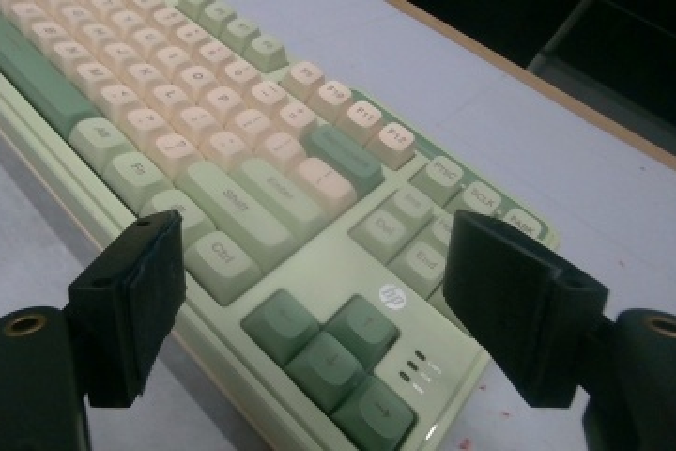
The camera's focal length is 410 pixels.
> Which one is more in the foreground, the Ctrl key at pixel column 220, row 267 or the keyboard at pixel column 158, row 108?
The Ctrl key
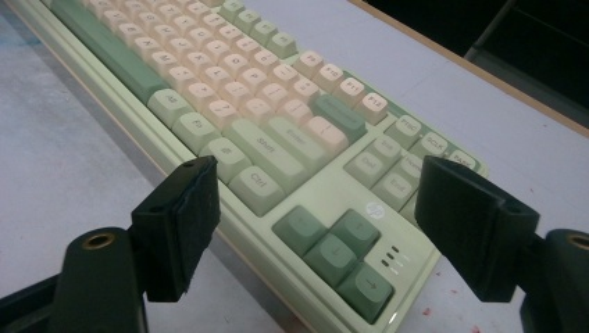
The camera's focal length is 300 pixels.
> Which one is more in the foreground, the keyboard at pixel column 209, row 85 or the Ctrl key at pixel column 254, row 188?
The Ctrl key
